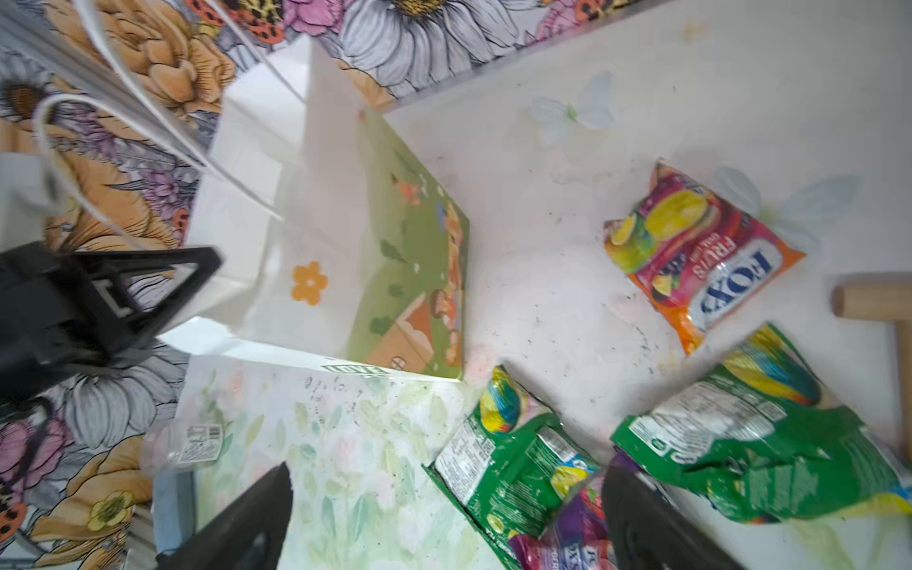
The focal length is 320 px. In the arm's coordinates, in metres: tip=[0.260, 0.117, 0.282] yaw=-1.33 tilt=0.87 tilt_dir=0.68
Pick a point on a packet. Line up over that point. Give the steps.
Packet: pixel (695, 252)
Spot straight below the gripper: (562, 428)
Offset right in the picture ≈ 0.128 m
Offset up in the picture ≈ 0.135 m
Picture right, in the arm's axes = (cos(yaw), sin(yaw)) = (cos(-1.33), sin(-1.33)) = (0.238, -0.971)
Picture up, in the arm's axes = (-sin(yaw), cos(yaw)) = (0.971, 0.238)
Move = offset right * picture right + offset up * picture up = 0.128 * (0.238, -0.971) + 0.135 * (0.971, 0.238) = (0.162, -0.092) m
Target = tip + move = (0.260, 0.117) + (0.162, -0.092) = (0.422, 0.025) m
Length of the move = sqrt(0.162^2 + (-0.092)^2) = 0.186 m
Lined up before moving (within 0.02 m)? 0.186 >= 0.02, so no
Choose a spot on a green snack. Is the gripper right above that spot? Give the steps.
Green snack: pixel (508, 468)
Spot straight below the gripper: (562, 428)
Offset right in the picture ≈ -0.048 m
Offset up in the picture ≈ -0.032 m
Picture right, in the arm's axes = (cos(yaw), sin(yaw)) = (cos(-1.33), sin(-1.33)) = (0.238, -0.971)
Picture up, in the arm's axes = (-sin(yaw), cos(yaw)) = (0.971, 0.238)
Move = offset right * picture right + offset up * picture up = -0.048 * (0.238, -0.971) + (-0.032) * (0.971, 0.238) = (-0.042, 0.039) m
Target = tip + move = (0.260, 0.117) + (-0.042, 0.039) = (0.218, 0.156) m
Length of the move = sqrt((-0.042)^2 + 0.039^2) = 0.057 m
Lined up (within 0.02 m)? 0.057 >= 0.02, so no
